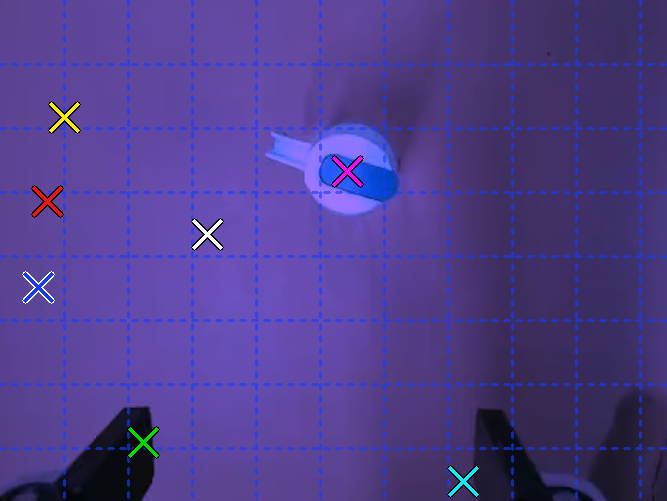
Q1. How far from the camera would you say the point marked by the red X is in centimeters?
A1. 58.5

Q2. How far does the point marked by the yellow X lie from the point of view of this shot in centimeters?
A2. 56.5

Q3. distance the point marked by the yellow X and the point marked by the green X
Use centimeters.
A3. 51.9

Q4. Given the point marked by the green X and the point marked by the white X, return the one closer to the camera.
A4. point marked by the green X

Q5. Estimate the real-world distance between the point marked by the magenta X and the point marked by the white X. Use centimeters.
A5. 26.5

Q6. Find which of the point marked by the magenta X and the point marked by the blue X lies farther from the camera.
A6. point marked by the blue X

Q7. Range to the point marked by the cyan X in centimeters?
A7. 62.8

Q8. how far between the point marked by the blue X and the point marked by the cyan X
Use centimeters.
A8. 52.4

